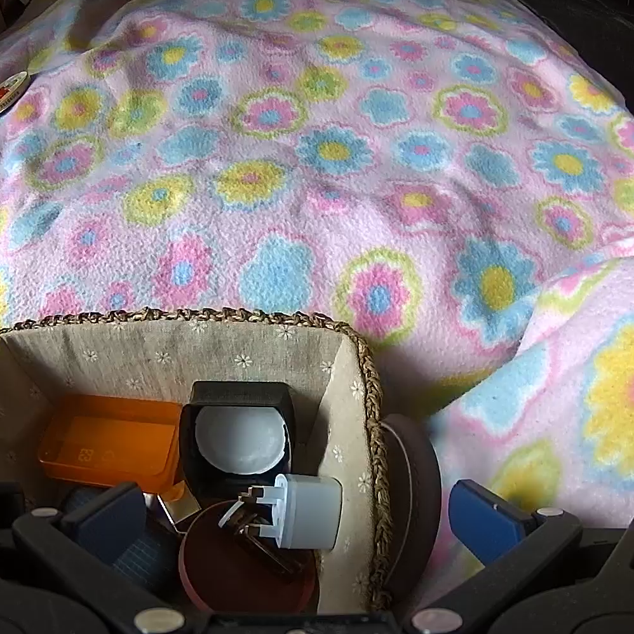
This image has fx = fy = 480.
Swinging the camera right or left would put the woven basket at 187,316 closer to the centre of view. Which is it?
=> Left
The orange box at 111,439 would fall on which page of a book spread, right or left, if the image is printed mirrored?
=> Right
